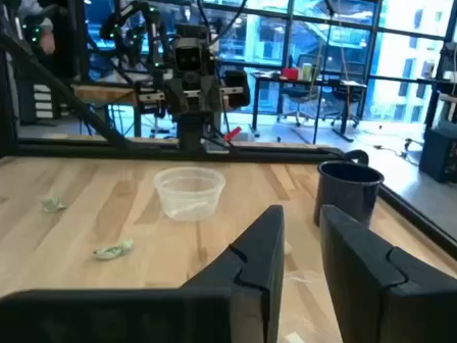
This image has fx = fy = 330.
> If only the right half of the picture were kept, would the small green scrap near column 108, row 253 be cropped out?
yes
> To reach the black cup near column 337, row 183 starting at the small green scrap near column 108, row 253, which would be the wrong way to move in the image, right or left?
left
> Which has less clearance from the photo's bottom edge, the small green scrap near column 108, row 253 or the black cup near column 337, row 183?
the small green scrap
